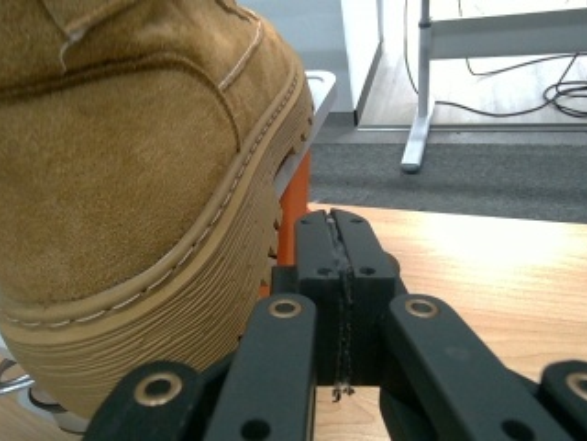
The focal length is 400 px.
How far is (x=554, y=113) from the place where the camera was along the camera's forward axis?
1536 millimetres

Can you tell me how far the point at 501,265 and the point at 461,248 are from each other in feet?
0.121

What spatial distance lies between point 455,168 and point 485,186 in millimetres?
134

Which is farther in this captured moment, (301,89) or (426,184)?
(426,184)

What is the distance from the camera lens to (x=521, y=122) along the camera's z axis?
154.0 cm

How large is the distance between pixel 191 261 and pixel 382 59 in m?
2.237

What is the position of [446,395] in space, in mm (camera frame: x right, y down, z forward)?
(20, 23, 53)

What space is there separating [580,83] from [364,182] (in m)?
1.046

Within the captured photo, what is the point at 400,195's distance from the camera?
4.507 feet

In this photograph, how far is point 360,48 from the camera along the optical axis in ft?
5.662

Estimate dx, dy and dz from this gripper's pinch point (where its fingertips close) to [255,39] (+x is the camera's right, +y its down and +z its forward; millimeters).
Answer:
(-28, -97, 87)

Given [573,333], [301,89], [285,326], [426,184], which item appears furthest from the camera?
[426,184]

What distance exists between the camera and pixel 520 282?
0.336 m

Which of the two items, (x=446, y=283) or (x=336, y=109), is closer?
(x=446, y=283)

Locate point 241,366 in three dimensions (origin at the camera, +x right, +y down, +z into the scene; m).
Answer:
(-0.008, 0.021, 0.058)

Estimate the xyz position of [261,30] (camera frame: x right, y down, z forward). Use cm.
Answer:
(-1.7, -9.9, 20.7)

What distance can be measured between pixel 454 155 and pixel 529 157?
24.8 centimetres

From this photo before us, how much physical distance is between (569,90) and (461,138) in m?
0.530

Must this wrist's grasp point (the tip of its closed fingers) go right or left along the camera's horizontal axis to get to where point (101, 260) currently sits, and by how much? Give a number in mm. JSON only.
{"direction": "left", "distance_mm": 70}

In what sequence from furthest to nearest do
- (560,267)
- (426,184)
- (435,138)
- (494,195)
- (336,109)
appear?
(336,109) → (435,138) → (426,184) → (494,195) → (560,267)

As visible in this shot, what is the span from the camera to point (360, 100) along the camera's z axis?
1768 mm

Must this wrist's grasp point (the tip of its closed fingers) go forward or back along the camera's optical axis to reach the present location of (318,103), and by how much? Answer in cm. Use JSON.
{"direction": "forward", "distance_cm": 16.2}

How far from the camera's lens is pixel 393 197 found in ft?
4.500

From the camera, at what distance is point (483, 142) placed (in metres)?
1.496

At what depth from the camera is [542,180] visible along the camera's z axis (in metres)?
1.292

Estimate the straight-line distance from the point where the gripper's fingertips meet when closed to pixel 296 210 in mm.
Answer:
142
